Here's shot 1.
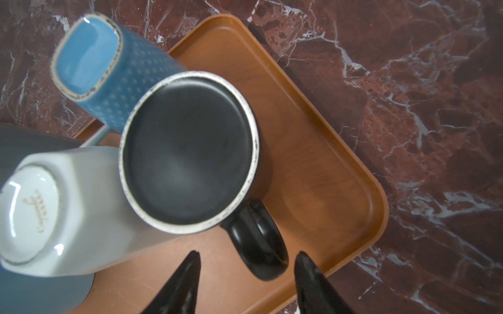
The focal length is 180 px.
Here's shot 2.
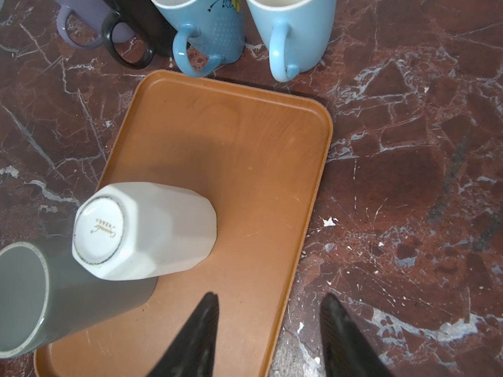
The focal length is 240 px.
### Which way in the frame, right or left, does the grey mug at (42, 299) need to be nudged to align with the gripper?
right

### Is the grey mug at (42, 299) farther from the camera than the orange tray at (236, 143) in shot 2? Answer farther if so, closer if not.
closer

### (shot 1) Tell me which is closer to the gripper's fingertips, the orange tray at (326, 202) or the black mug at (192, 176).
the black mug

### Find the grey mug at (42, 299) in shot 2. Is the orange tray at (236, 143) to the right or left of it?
right

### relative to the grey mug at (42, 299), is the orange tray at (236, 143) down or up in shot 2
up

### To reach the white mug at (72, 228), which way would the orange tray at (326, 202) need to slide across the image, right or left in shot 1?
left

